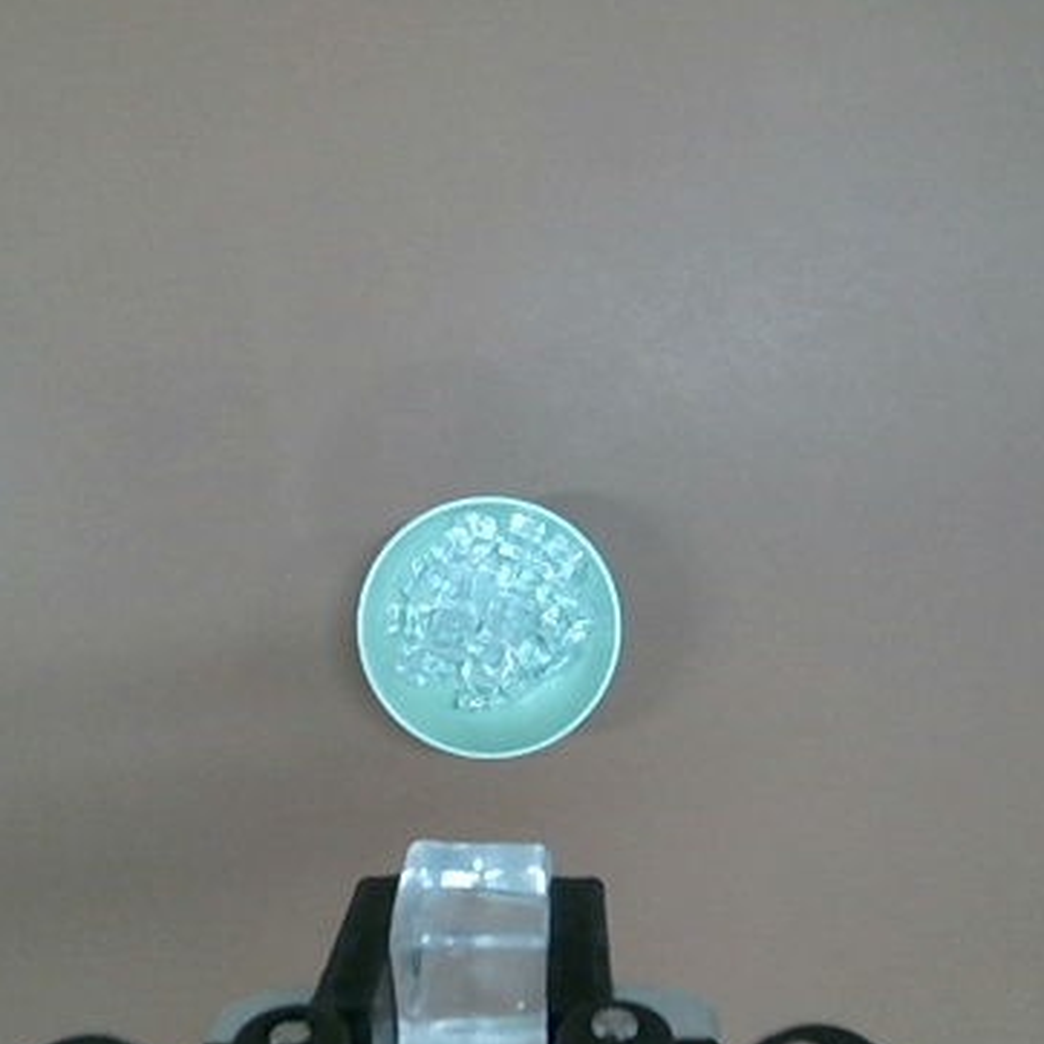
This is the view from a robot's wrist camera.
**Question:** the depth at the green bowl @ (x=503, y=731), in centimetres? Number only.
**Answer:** 59.2

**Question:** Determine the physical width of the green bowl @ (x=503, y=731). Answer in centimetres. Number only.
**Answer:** 13.6

